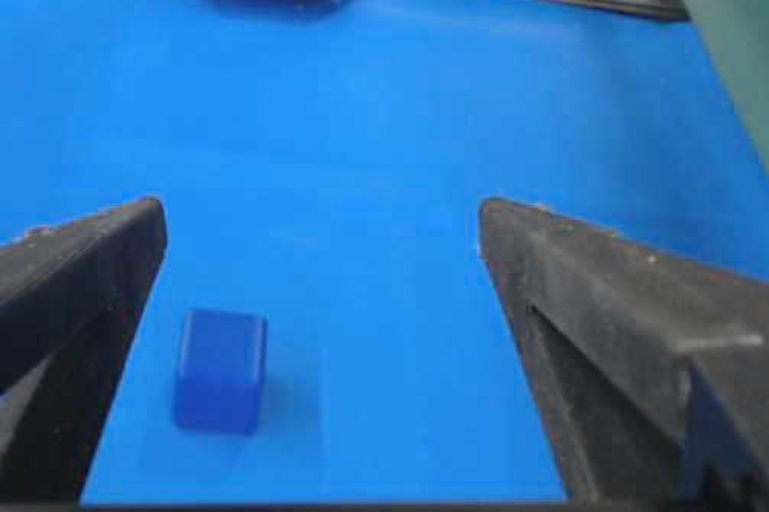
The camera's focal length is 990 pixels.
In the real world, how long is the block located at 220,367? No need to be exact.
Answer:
2 in
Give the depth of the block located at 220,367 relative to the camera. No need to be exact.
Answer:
17 in
